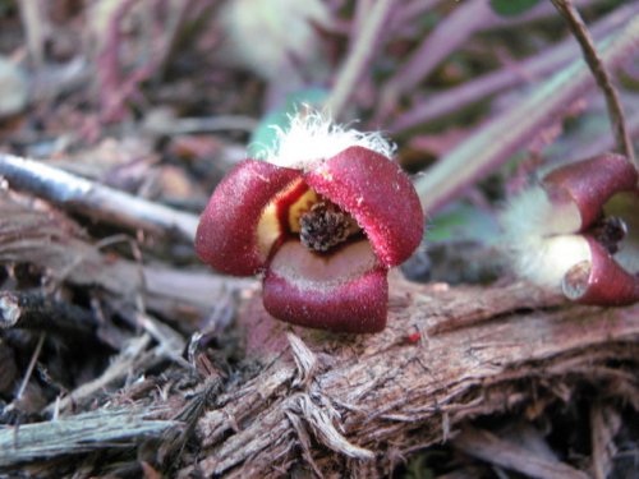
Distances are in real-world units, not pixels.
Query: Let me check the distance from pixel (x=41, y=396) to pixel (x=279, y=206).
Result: 3 centimeters
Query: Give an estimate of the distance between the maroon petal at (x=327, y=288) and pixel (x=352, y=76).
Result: 5 centimeters
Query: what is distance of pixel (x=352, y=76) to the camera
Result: 14 centimeters
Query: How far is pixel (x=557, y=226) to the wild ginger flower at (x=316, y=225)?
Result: 3 centimeters
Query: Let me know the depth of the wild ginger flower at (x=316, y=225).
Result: 10 centimeters
